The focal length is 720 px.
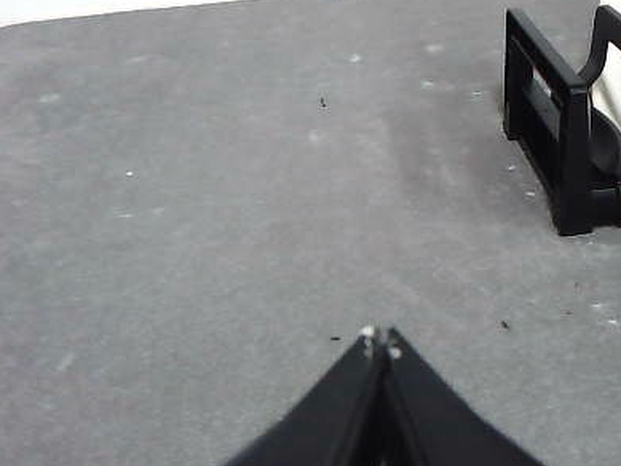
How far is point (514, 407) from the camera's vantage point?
26.3cm

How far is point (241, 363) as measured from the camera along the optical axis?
0.994 ft

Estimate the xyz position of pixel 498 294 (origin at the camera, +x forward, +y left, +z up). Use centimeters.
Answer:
(31.5, -8.3, -2.7)

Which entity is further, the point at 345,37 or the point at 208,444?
the point at 345,37

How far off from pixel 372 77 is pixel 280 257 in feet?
0.745

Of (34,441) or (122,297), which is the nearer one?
(34,441)

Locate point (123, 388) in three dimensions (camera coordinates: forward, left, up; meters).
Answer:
(0.301, 0.074, -0.062)

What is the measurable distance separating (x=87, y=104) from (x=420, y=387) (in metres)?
0.497

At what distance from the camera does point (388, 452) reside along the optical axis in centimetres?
11.0

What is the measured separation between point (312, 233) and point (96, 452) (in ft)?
0.483

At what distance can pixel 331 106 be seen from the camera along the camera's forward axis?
0.500m

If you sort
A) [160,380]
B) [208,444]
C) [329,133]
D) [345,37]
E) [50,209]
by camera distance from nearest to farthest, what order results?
[208,444] < [160,380] < [50,209] < [329,133] < [345,37]

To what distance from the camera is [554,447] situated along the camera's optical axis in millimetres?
246

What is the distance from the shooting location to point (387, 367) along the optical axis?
11.3 cm

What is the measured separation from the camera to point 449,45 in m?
0.571

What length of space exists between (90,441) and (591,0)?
1.799 ft

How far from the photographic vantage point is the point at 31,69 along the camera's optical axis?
24.84 inches

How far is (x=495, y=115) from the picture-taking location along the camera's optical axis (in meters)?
0.460

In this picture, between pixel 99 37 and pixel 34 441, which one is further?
pixel 99 37

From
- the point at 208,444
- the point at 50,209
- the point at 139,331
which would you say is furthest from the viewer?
the point at 50,209

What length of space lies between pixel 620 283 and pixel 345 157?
185 mm

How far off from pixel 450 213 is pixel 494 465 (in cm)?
29.6

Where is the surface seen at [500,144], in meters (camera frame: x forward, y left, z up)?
(0.427, -0.114, 0.053)
